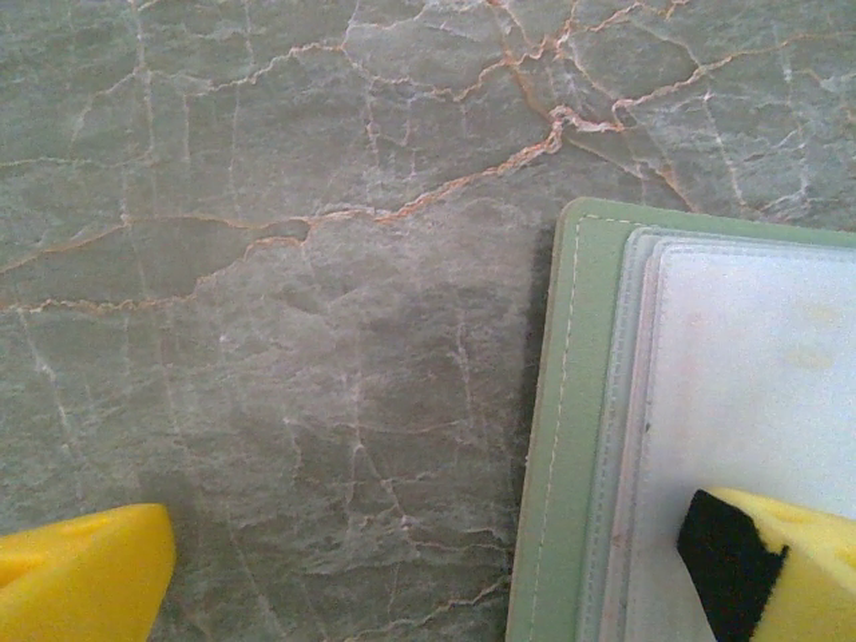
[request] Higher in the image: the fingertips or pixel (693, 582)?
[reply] the fingertips
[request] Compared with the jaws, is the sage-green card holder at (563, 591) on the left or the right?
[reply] right
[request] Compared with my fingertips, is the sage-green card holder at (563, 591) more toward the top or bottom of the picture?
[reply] bottom
